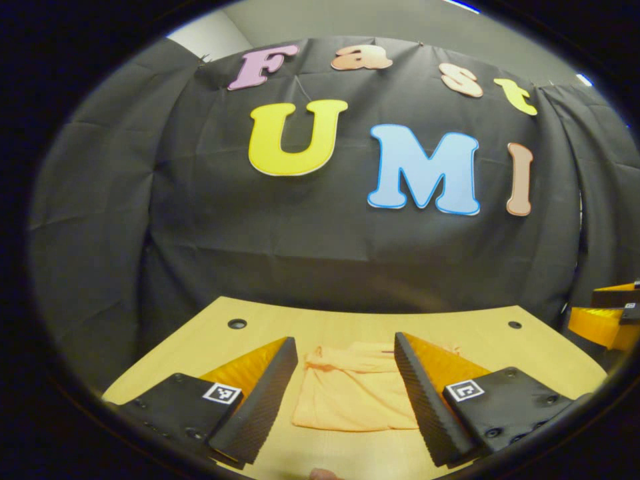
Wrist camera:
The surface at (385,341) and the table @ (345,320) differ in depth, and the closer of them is the surface at (385,341).
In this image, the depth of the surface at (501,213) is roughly 547mm.
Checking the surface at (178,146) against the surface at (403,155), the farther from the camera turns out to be the surface at (178,146).
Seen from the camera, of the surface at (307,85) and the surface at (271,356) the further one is the surface at (307,85).
